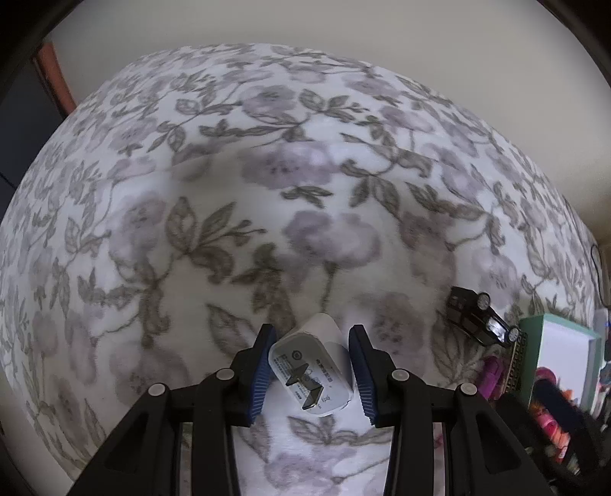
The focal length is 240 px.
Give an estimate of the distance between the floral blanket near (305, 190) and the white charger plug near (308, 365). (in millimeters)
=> ~124 mm
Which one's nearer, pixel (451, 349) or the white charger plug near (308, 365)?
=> the white charger plug near (308, 365)
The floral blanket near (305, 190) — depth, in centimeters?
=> ~16.9 cm
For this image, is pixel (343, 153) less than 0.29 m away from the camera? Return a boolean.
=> true
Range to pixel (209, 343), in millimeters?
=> ~132 mm
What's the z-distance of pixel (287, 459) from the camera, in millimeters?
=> ~113 mm
